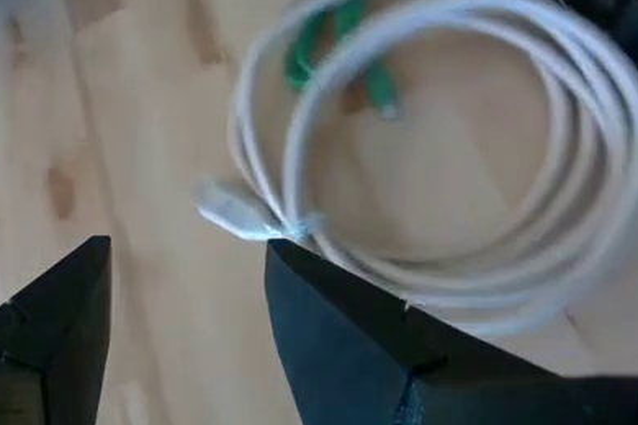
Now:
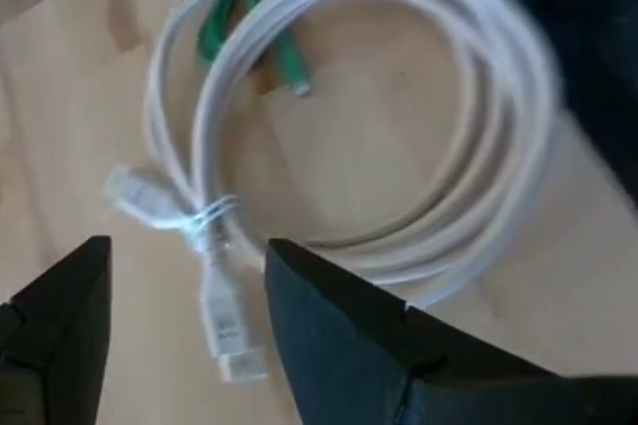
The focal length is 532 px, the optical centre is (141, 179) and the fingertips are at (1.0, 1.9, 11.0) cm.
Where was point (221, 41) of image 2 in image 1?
[311, 66]
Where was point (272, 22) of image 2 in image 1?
[366, 52]
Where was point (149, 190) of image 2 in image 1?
[235, 202]
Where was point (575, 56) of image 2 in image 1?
out of view
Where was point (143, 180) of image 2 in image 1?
[228, 192]
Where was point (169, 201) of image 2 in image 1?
[256, 214]
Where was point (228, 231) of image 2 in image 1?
[319, 247]
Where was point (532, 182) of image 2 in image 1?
[630, 218]
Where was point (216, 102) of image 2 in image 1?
[309, 126]
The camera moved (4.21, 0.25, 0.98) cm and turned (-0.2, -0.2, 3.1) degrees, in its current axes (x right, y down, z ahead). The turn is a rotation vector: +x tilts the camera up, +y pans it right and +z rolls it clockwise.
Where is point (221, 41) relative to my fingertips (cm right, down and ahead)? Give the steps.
In image 1: (311, 66)
Lens distortion: small
With the camera's turn undone = (311, 66) rotated by (0.2, 0.2, -3.1) degrees = (307, 55)
Disparity in x = 307 − 221 = 86 px
Pixels from centre = 307 − 141 = 166 px
Depth = (focal length × move right − pixels from centre × move ahead) ÷ disparity = (532 × 4.21 − 166 × 0.98) ÷ 86 = (2239.72 − 162.68) ÷ 86 = 2077.04 ÷ 86 = 24.2 cm
Right of the camera = (x − centre x) × depth ÷ focal length = (221 − 141) × 24.2 ÷ 532 = 3.6 cm
Down from the camera = (y − centre y) × depth ÷ focal length = (41 − 179) × 24.2 ÷ 532 = -6.3 cm
Offset = (right, down, depth) − fingertips = (3.6, -6.3, 24.2) − (1.0, 1.9, 11.0) = (2.6, -8.2, 13.2) cm
Is that point where the fingertips would close? no
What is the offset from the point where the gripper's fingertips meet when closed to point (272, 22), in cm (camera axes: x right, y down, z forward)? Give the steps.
In image 1: (366, 52)
Lens distortion: small
With the camera's turn undone = (366, 52) rotated by (0.2, 0.2, -3.1) degrees = (361, 38)
Disparity in x = 361 − 272 = 89 px
Pixels from centre = 361 − 141 = 220 px
Depth = (focal length × move right − pixels from centre × move ahead) ÷ disparity = (532 × 4.21 − 220 × 0.98) ÷ 89 = (2239.72 − 215.6) ÷ 89 = 2024.12 ÷ 89 = 22.7 cm
Right of the camera = (x − centre x) × depth ÷ focal length = (272 − 141) × 22.7 ÷ 532 = 5.6 cm
Down from the camera = (y − centre y) × depth ÷ focal length = (22 − 179) × 22.7 ÷ 532 = -6.7 cm
Offset = (right, down, depth) − fingertips = (5.6, -6.7, 22.7) − (1.0, 1.9, 11.0) = (4.6, -8.6, 11.7) cm
Is that point where the fingertips would close? no
